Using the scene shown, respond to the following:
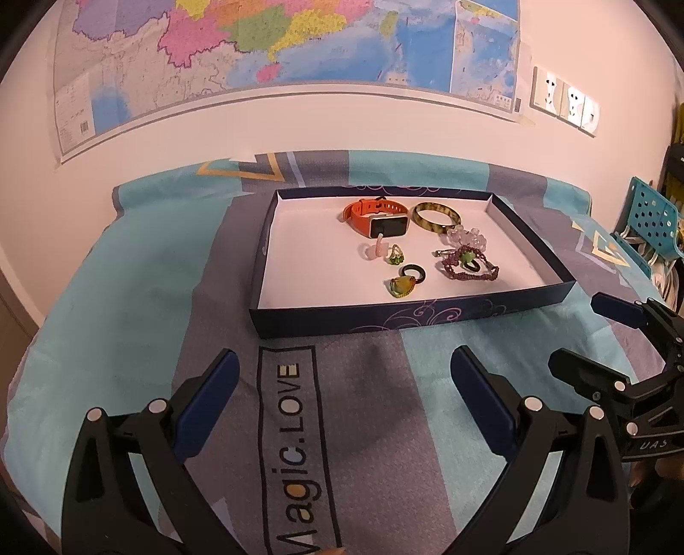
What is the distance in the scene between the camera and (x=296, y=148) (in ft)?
1.212

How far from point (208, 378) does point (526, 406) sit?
0.110 metres

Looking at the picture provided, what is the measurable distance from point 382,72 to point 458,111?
0.141 m

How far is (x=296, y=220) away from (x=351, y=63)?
25.0cm

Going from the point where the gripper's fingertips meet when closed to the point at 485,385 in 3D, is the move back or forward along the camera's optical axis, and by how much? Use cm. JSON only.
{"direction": "back", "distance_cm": 5.3}

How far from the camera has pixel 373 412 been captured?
143 millimetres

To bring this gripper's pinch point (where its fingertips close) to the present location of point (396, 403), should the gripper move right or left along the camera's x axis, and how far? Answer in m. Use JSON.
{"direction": "right", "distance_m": 0.033}

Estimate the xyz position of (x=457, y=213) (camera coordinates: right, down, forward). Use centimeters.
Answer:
(15.3, -8.4, 32.4)

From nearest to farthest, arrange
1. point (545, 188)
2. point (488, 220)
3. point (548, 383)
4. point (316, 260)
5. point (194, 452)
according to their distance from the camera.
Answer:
1. point (194, 452)
2. point (548, 383)
3. point (316, 260)
4. point (488, 220)
5. point (545, 188)

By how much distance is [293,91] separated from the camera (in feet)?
1.013

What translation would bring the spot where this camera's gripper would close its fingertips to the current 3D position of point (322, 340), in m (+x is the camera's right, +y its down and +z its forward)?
(-0.015, 0.011, 0.050)

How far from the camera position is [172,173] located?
0.344m

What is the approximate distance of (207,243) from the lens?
264 mm

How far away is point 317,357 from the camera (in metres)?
0.171

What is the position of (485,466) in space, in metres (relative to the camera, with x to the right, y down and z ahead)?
(0.086, 0.116, 0.110)

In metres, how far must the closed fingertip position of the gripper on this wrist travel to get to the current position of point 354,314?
0.040

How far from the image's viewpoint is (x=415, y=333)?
18.8cm

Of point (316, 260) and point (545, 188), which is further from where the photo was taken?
point (545, 188)

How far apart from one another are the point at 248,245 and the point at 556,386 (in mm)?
315

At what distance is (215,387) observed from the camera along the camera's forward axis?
0.275 feet

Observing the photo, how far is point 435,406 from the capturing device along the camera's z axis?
14.5cm

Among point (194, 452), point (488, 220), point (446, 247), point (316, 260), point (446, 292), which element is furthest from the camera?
point (488, 220)

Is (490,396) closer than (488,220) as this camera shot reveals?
Yes

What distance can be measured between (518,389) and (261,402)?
17.8 centimetres

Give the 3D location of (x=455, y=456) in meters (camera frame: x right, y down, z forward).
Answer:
(0.066, 0.108, 0.119)

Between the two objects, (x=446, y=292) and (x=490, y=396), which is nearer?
(x=490, y=396)

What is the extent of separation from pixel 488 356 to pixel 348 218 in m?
0.207
